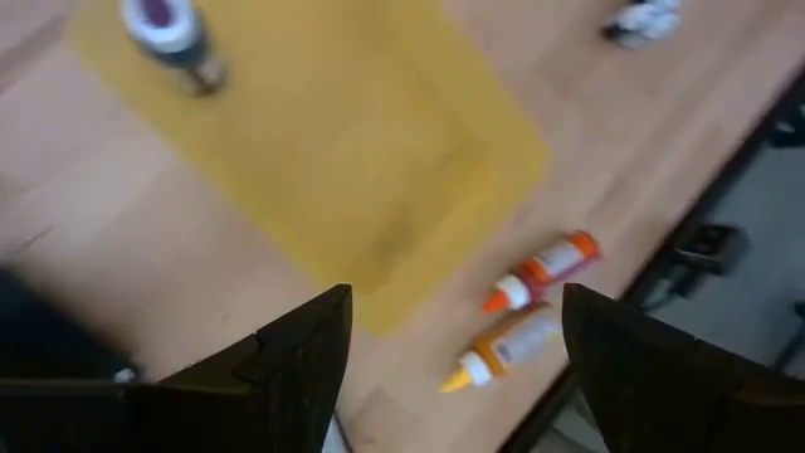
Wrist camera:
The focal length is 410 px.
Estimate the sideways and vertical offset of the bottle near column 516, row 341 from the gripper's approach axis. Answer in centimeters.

Move 8.3 cm right and 15.1 cm down.

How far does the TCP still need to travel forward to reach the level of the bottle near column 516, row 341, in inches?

Estimated 7.8 in.

